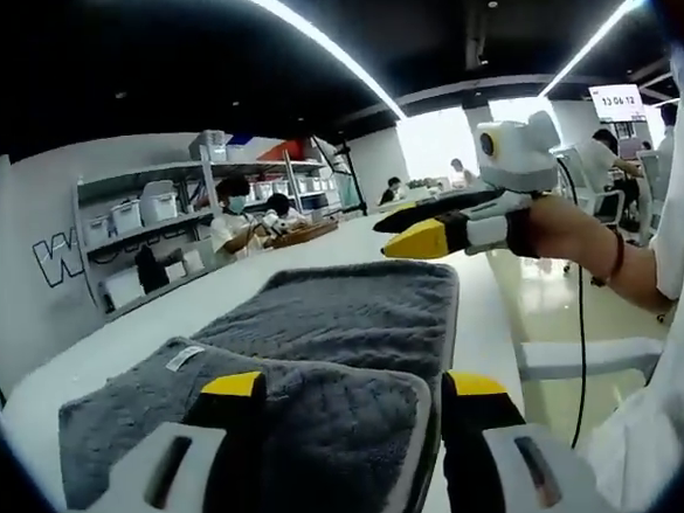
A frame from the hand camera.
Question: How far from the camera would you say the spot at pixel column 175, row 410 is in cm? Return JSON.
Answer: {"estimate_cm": 13.0}

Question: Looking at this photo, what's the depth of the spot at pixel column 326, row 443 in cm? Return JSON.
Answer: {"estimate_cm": 9.4}

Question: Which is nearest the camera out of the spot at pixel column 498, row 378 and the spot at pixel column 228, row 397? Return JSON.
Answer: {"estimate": "spot at pixel column 228, row 397"}

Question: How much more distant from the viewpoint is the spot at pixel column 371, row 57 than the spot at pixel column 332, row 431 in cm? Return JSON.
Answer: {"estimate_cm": 262.2}

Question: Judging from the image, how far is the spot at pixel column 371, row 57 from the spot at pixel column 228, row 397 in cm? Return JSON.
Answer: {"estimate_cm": 399.8}

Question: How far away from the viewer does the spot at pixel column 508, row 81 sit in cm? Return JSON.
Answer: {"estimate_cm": 313.6}

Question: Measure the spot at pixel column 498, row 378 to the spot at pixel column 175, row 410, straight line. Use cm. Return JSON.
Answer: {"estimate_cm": 22.8}

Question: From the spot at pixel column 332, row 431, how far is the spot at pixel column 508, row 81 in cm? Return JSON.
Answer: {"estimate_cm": 577.0}

